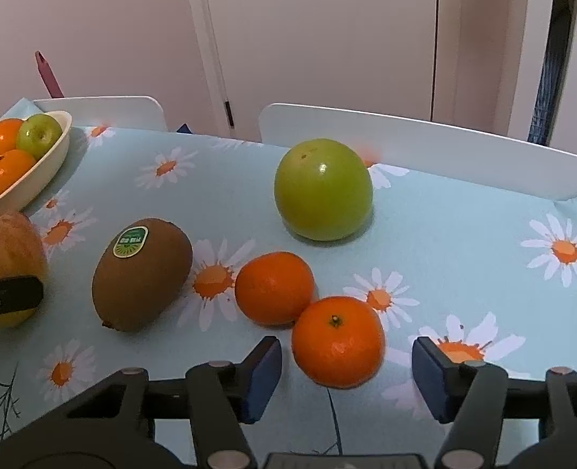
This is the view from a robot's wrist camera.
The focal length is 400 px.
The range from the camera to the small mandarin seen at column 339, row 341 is 6 in.
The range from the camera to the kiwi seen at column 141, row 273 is 7 in.
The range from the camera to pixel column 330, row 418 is 6 in.
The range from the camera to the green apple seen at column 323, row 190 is 8 in.
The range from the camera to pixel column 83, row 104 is 15 in.
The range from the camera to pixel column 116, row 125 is 15 in.
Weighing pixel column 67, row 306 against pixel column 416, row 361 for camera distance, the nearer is pixel column 416, row 361.
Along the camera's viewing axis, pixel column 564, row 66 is 9 in out.
